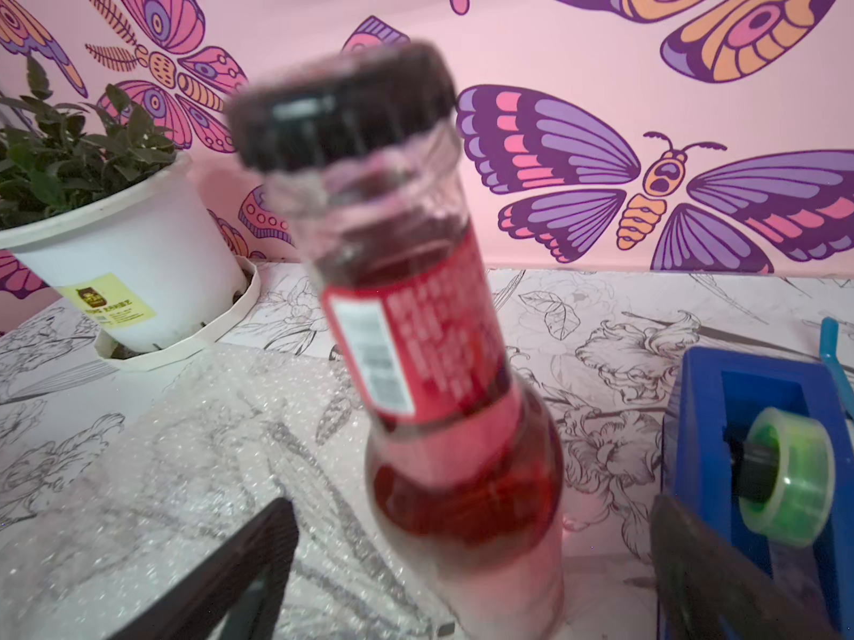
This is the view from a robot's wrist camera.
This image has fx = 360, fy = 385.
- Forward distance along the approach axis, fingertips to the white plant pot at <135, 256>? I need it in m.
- 0.237m.
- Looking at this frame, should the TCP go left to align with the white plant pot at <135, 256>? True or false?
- True.
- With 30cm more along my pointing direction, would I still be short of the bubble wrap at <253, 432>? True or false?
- False.
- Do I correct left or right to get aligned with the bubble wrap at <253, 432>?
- Left.
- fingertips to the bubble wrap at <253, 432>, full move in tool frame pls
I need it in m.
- 0.172m to the left, 0.113m down, 0.148m forward.
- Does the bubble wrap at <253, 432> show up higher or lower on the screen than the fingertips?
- Higher.
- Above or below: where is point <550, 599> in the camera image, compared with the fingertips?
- Below.
